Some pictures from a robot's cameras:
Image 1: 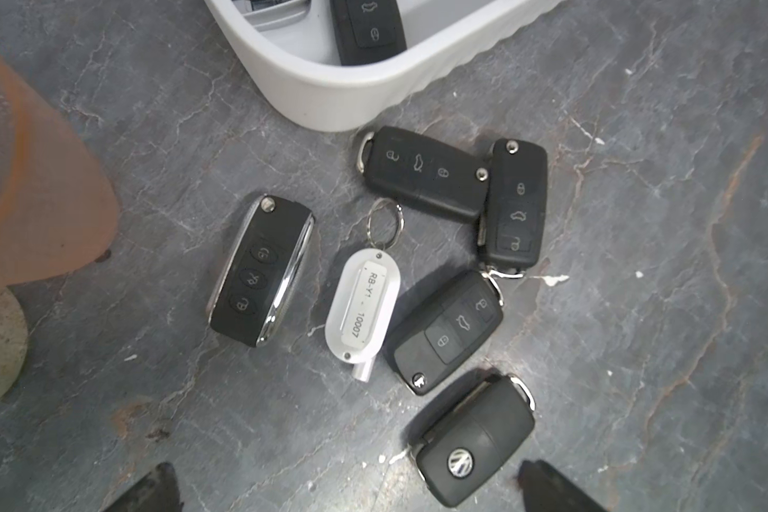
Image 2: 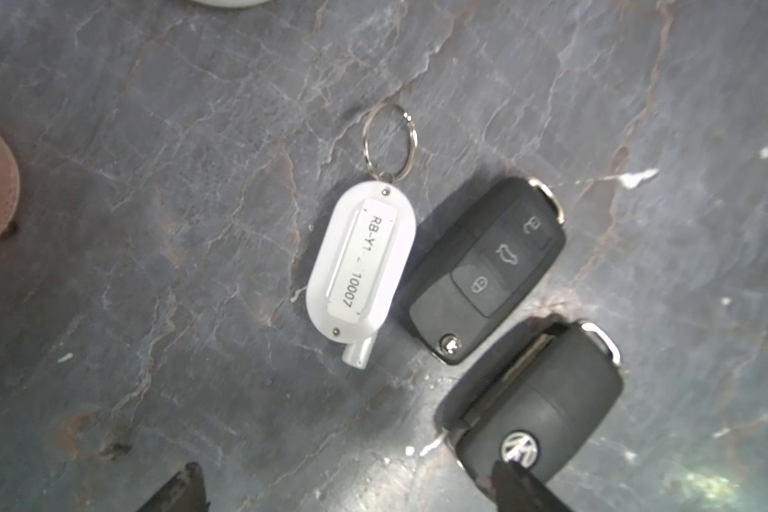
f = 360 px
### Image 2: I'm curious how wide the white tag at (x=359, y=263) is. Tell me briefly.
It measures about 30mm.

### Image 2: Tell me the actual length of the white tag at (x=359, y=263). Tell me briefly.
I make the white tag at (x=359, y=263) about 55mm.

